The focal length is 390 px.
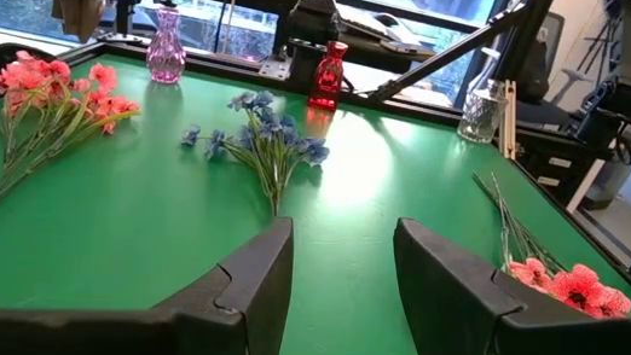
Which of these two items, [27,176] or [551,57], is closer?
[27,176]

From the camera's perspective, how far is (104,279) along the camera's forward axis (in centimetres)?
26.8

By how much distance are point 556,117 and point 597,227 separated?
758 mm

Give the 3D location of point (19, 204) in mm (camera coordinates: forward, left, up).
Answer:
(309, 237, -22)

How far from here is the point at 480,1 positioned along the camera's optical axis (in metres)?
3.330

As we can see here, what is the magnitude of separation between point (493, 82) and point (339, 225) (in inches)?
19.15

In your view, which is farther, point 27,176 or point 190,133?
point 190,133

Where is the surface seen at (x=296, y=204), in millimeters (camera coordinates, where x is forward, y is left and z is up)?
(404, 19, -28)

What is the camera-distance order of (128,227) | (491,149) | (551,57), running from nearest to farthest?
(128,227), (491,149), (551,57)

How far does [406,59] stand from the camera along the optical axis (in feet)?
3.396

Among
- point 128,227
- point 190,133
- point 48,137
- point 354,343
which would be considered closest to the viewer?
point 354,343

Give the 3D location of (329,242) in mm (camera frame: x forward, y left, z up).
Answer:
(362, -13, -59)

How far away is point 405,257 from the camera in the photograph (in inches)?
3.76

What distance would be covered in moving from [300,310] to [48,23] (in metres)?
3.683

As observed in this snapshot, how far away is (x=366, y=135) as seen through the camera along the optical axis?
0.610 m

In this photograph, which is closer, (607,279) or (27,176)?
(27,176)

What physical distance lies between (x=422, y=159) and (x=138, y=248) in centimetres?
41.3

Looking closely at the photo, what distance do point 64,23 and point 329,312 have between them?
9.036ft

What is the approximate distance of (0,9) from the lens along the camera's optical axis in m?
2.958

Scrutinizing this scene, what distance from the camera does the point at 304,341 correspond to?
0.862ft

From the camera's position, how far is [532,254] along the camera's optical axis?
41.5 cm

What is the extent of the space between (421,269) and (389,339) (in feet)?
0.716

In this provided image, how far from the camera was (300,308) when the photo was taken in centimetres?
28.6
